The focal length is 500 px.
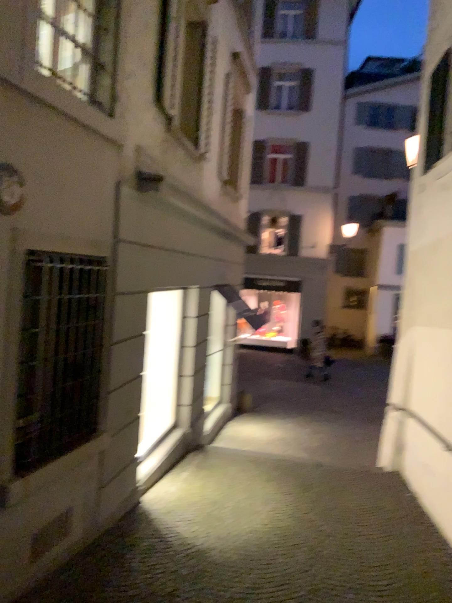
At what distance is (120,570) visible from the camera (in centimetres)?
369

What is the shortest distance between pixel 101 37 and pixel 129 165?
38.7 inches

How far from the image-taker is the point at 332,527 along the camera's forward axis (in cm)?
475

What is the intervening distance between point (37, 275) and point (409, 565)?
3.73m

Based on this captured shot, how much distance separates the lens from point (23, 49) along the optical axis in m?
2.85

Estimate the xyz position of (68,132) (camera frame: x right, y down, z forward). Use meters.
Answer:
(-1.05, -1.10, 3.38)

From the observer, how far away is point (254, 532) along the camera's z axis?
179 inches

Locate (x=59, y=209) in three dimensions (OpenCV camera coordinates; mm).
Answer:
(-1103, -566, 3330)

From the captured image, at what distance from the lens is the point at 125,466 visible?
476cm

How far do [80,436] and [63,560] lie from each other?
0.91 metres

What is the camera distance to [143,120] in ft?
14.9

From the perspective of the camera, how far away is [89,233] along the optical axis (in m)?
3.76

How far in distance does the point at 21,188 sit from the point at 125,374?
2.24 m

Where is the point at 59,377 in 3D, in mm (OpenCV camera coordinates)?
(-1231, 607, 3715)

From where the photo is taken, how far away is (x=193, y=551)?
4109 mm

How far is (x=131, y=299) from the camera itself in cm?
467
